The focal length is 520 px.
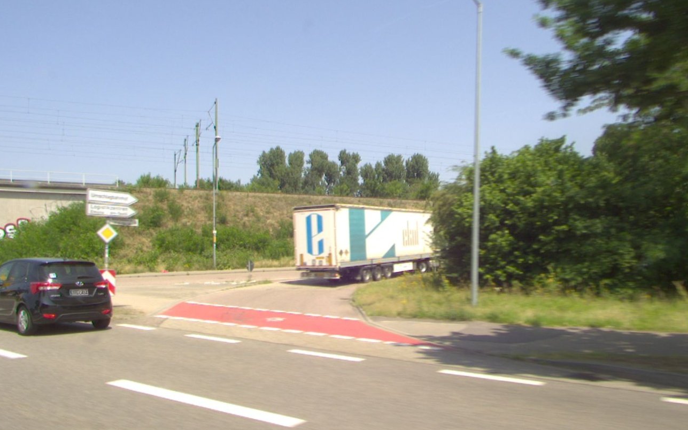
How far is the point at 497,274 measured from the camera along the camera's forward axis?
17.9m

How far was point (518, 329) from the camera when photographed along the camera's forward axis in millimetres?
11819

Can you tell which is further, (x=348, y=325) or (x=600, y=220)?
(x=600, y=220)

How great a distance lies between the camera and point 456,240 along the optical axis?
2133 centimetres

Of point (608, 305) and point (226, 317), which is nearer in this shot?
point (608, 305)

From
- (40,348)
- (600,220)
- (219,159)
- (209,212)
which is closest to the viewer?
(40,348)

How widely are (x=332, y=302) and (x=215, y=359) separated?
1165 centimetres

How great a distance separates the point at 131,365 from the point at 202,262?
2972 cm

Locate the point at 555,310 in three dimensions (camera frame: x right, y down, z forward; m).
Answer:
(5.66, 2.46, 13.80)

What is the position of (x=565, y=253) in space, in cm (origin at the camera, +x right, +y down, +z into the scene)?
(769, 127, 1798)

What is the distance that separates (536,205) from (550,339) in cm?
791

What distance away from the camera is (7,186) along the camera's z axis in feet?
141

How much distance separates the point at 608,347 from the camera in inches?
372

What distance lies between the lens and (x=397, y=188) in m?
69.2

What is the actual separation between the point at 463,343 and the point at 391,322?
11.9ft

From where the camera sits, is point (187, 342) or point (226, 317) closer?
point (187, 342)

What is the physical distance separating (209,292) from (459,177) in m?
11.9

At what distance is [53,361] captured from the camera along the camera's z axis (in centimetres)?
800

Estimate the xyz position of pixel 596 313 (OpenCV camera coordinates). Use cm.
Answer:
(621, 231, 1260)

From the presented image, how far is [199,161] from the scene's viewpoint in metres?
59.2

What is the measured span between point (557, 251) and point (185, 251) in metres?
26.4

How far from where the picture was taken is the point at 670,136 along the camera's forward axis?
51.9 ft

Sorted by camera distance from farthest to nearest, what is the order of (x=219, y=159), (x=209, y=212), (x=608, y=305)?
(x=219, y=159) → (x=209, y=212) → (x=608, y=305)
